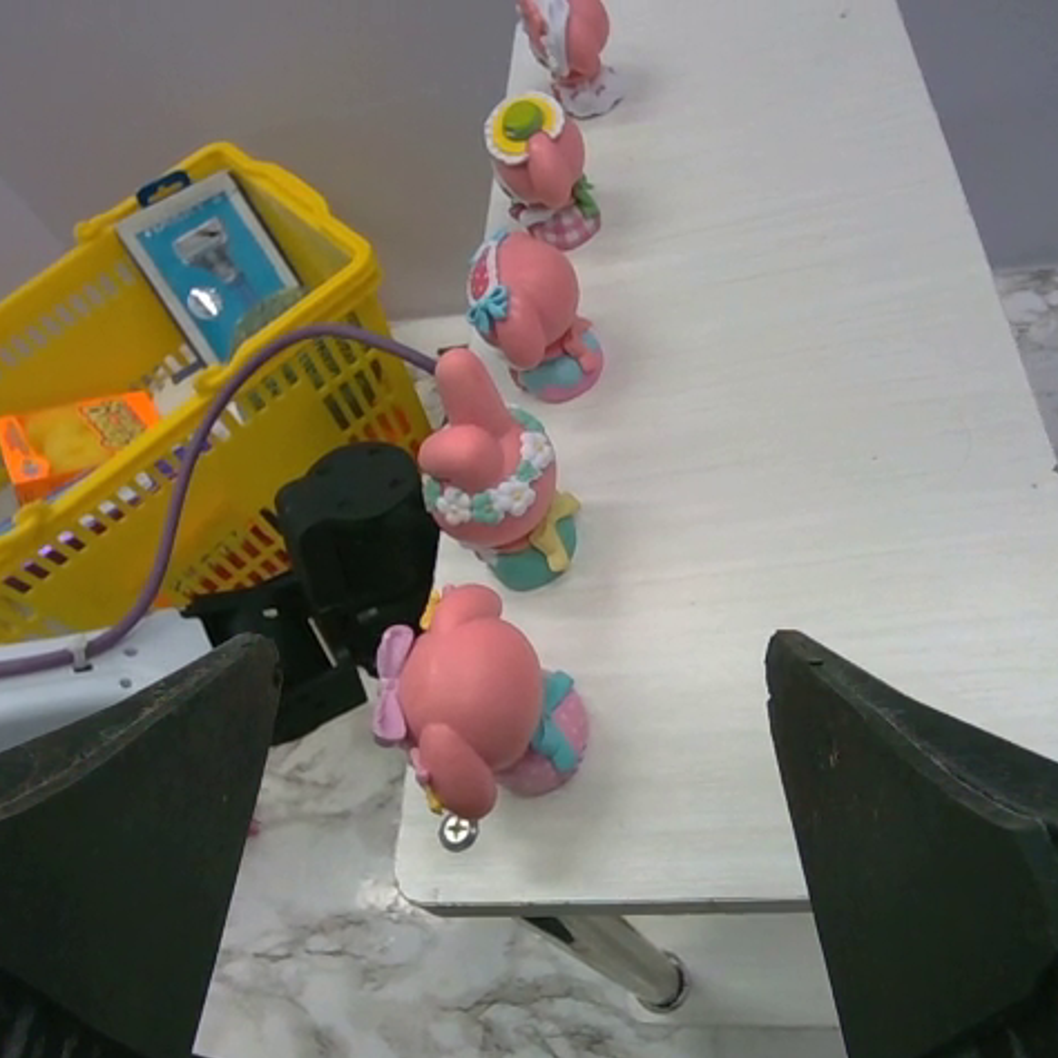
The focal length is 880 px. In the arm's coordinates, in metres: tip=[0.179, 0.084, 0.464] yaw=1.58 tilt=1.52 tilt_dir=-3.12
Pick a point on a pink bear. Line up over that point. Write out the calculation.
Pink bear: at (570, 32)
Where the gripper would land: (654, 846)
Error right in the picture: about 0.003 m
Error up in the picture: about 0.349 m
Picture right, in the arm's axes = (cos(yaw), sin(yaw)) = (cos(1.58), sin(1.58)) = (-0.009, 1.000)
Picture up, in the arm's axes = (-sin(yaw), cos(yaw)) = (-1.000, -0.009)
Move = error right * picture right + error up * picture up = 0.003 * (-0.009, 1.000) + 0.349 * (-1.000, -0.009) = (-0.349, 0.000) m
New position = tip + move = (0.179, 0.084) + (-0.349, 0.000) = (-0.170, 0.084) m
Length of the move = sqrt((-0.349)^2 + 0.000^2) = 0.349 m
Lined up to begin with (within 0.02 m)? 0.349 >= 0.02, so no
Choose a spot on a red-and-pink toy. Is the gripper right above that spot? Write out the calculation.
Red-and-pink toy: at (485, 719)
Where the gripper would land: (654, 846)
Error right in the picture: about -0.029 m
Error up in the picture: about 0.019 m
Picture right, in the arm's axes = (cos(yaw), sin(yaw)) = (cos(1.58), sin(1.58)) = (-0.009, 1.000)
Picture up, in the arm's axes = (-sin(yaw), cos(yaw)) = (-1.000, -0.009)
Move = error right * picture right + error up * picture up = -0.029 * (-0.009, 1.000) + 0.019 * (-1.000, -0.009) = (-0.019, -0.029) m
New position = tip + move = (0.179, 0.084) + (-0.019, -0.029) = (0.160, 0.055) m
Length of the move = sqrt((-0.019)^2 + (-0.029)^2) = 0.035 m
Lined up (within 0.02 m)? 0.035 >= 0.02, so no
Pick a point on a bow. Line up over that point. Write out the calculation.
Bow: at (391, 726)
Where the gripper would land: (654, 846)
Error right in the picture: about -0.053 m
Error up in the picture: about 0.019 m
Picture right, in the arm's axes = (cos(yaw), sin(yaw)) = (cos(1.58), sin(1.58)) = (-0.009, 1.000)
Picture up, in the arm's axes = (-sin(yaw), cos(yaw)) = (-1.000, -0.009)
Move = error right * picture right + error up * picture up = -0.053 * (-0.009, 1.000) + 0.019 * (-1.000, -0.009) = (-0.019, -0.053) m
New position = tip + move = (0.179, 0.084) + (-0.019, -0.053) = (0.160, 0.031) m
Length of the move = sqrt((-0.019)^2 + (-0.053)^2) = 0.056 m
Lined up to begin with (within 0.02 m)? 0.056 >= 0.02, so no
